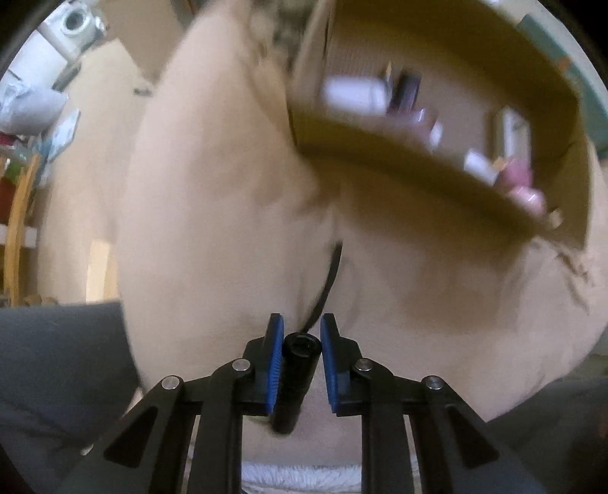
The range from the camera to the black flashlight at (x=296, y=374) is 109 millimeters.
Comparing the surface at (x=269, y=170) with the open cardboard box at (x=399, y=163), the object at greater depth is the surface at (x=269, y=170).
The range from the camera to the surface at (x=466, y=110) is 167 millimeters.
